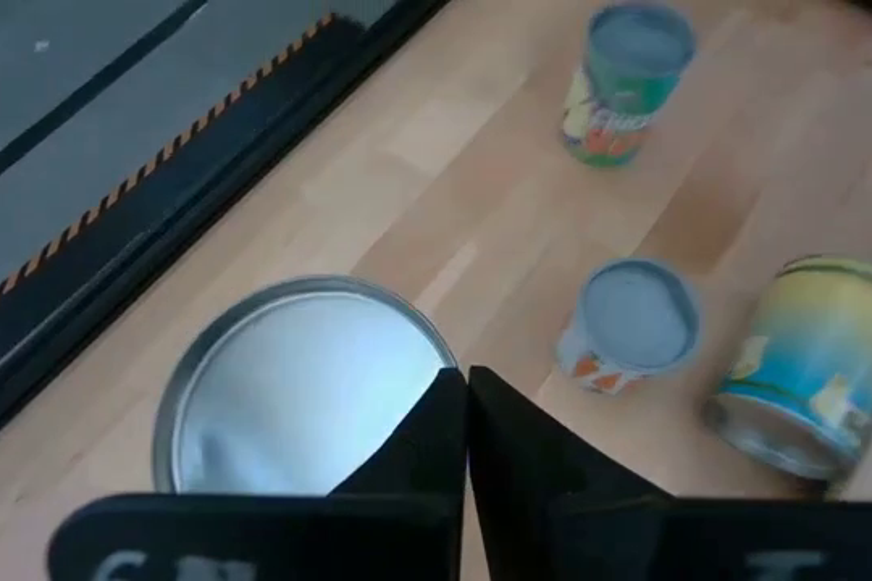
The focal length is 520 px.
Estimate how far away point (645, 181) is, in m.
0.373
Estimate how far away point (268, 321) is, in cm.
11.8
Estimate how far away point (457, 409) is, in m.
0.083
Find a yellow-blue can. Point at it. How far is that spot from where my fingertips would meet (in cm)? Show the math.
Where the fingertips would meet: pixel (461, 387), depth ≈ 11.0 cm
Yellow-blue can: pixel (793, 410), depth ≈ 24.3 cm
Ahead = object depth − fingertip depth = 24.3 − 11.0 = 13.3 cm
Right of the fingertips ≈ 16.8 cm
Down from the fingertips ≈ 3.5 cm
Total distance = √(ahead² + right² + down²) = √(13.3² + 16.8² + 3.5²) = 21.7 cm
